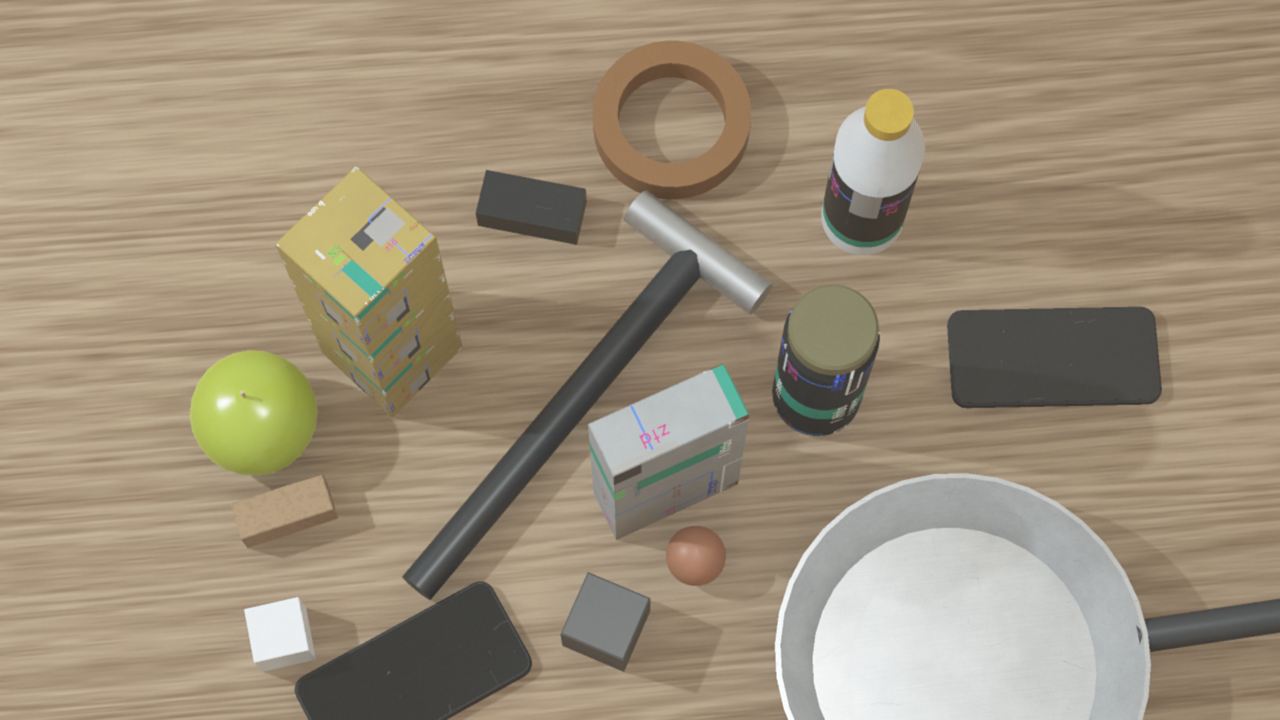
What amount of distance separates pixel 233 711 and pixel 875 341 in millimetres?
484

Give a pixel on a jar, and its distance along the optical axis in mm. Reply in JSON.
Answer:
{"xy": [825, 360], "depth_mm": 1423}

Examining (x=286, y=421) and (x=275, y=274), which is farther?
(x=275, y=274)

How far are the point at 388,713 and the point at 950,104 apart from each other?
58.0 centimetres

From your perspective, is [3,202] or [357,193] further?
[3,202]

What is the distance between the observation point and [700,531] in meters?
1.509

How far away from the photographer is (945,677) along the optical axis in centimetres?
151.2

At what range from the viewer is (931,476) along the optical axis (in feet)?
4.954

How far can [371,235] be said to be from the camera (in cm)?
137.6

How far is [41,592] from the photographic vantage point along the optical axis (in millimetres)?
1533

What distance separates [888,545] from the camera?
1.538 metres

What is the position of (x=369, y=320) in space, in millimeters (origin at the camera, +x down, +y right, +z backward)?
(-24, -163, -1387)

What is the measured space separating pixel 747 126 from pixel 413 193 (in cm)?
23.9

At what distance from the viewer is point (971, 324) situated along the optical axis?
1580 mm

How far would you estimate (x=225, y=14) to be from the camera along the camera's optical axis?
5.444 ft

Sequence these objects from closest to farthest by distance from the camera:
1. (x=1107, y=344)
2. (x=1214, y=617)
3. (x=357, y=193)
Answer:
1. (x=357, y=193)
2. (x=1214, y=617)
3. (x=1107, y=344)

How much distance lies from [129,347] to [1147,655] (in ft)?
2.336

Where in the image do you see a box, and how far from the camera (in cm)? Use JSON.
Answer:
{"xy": [373, 290], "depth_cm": 136.6}

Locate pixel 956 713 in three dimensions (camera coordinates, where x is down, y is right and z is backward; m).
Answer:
(0.231, 0.207, -1.505)
